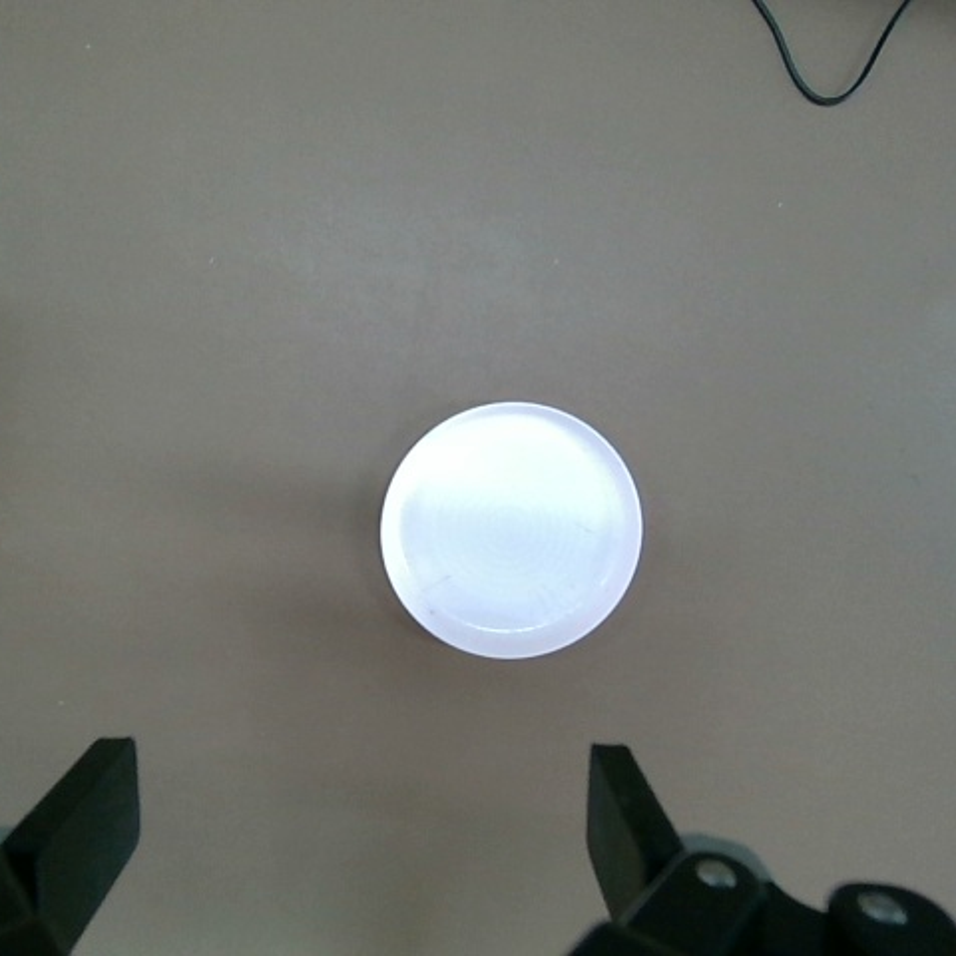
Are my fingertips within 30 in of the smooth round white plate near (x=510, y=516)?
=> yes
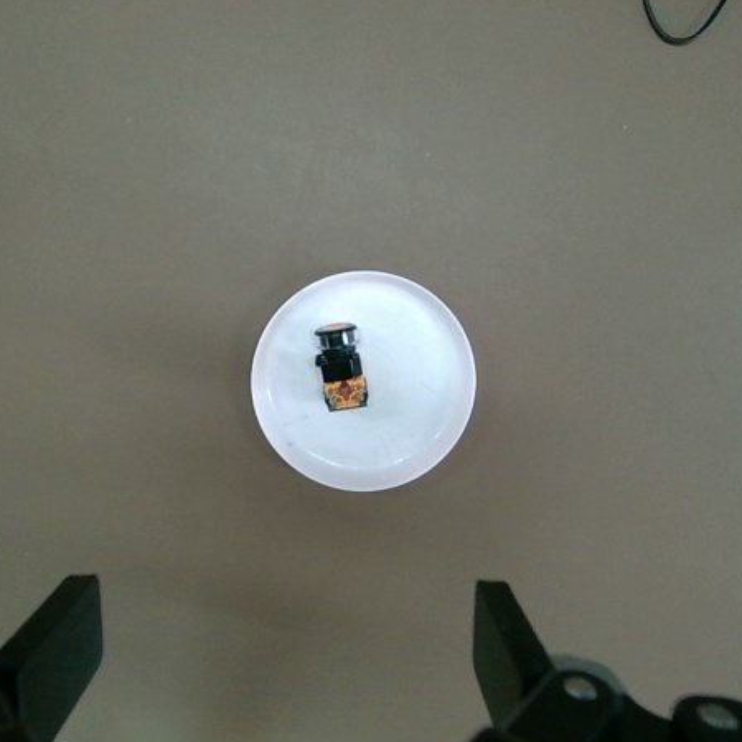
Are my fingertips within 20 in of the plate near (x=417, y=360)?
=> yes
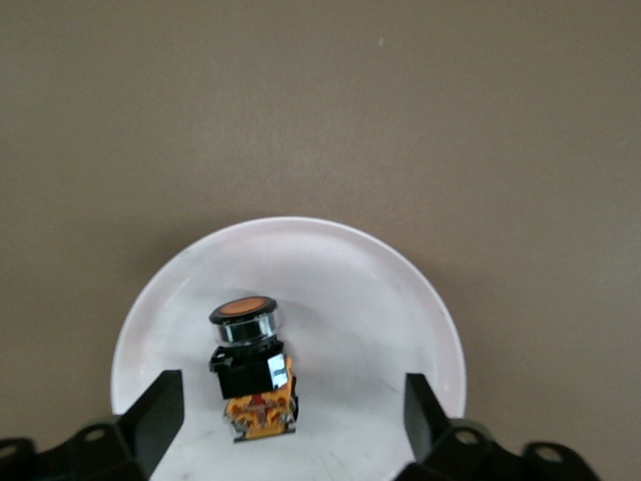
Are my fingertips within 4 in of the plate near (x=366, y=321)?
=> yes
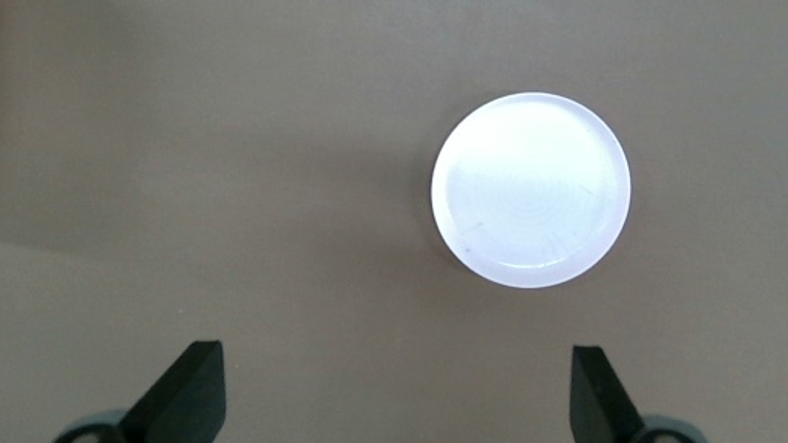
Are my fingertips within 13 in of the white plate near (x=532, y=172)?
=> no
